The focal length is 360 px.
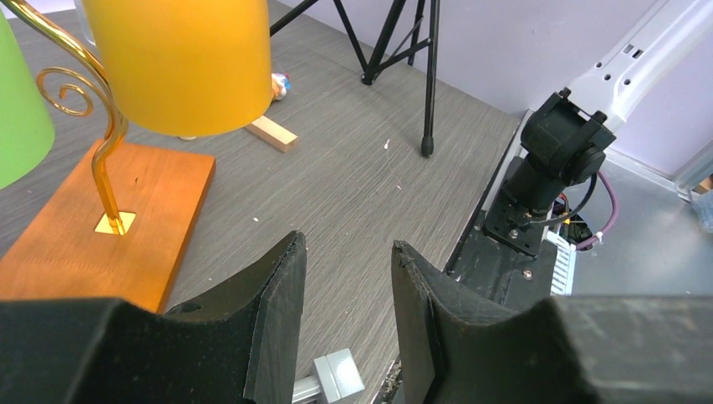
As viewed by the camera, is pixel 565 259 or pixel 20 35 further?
pixel 20 35

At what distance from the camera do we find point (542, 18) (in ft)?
2.079

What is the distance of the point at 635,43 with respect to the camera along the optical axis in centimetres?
35.8

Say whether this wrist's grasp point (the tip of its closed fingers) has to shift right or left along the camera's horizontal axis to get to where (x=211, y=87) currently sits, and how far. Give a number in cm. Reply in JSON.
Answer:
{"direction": "left", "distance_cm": 6.3}

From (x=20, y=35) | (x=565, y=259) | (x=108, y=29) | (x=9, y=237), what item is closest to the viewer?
(x=108, y=29)

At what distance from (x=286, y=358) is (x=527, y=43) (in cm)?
73.8

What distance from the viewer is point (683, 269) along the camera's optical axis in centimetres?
48.8

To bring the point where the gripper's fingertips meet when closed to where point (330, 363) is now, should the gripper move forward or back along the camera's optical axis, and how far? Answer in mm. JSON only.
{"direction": "forward", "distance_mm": 115}

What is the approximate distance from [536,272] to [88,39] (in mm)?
693

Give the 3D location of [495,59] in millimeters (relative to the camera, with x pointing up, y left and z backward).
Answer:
(280, -272, -705)

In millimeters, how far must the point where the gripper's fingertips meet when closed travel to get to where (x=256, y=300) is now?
72

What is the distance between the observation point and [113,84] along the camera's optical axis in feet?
0.555

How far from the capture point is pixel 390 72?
70.1cm

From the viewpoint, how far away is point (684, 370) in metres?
0.031

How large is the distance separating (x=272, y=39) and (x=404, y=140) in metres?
0.342

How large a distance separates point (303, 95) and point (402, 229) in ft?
0.931

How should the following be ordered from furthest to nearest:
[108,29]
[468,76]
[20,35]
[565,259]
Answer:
[468,76], [20,35], [565,259], [108,29]

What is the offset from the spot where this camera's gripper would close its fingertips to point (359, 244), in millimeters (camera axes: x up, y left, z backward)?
(-26, -7, -241)

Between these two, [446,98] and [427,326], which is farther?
[446,98]

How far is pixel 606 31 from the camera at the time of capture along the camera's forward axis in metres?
0.602

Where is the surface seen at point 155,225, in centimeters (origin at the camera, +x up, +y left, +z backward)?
(-2.1, 18.0, -32.3)

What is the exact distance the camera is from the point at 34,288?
264mm

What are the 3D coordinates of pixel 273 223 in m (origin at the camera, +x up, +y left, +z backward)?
(-0.022, 0.087, -0.383)

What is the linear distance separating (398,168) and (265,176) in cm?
18.0

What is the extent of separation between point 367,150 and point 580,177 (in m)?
0.263

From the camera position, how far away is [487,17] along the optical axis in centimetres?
67.2

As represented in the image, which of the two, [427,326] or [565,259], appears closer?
[427,326]
